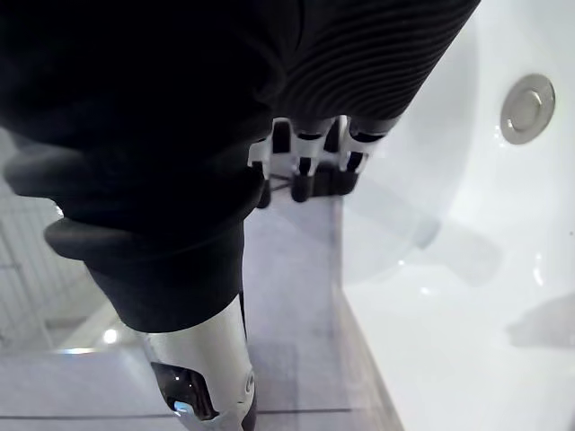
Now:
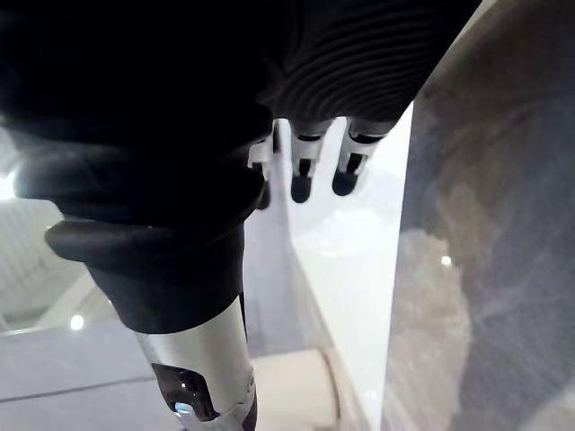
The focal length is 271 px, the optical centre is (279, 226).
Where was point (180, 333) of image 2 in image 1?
on the gripper
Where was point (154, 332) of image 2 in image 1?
on the gripper
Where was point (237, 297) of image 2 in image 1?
on the gripper
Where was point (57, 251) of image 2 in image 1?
on the gripper
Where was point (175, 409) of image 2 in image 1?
on the gripper
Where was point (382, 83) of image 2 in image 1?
on the gripper
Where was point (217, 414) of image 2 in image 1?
on the gripper
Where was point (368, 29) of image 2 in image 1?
on the gripper
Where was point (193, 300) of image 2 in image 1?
on the gripper
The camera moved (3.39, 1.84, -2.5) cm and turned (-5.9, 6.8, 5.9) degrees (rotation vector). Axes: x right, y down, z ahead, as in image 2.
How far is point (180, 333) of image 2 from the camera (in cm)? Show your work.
Match in image 1: it moves with the camera, so can't triangulate
Depth ≈ 7.2 cm
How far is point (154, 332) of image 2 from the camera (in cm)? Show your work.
Match in image 1: it moves with the camera, so can't triangulate
Depth ≈ 7.1 cm
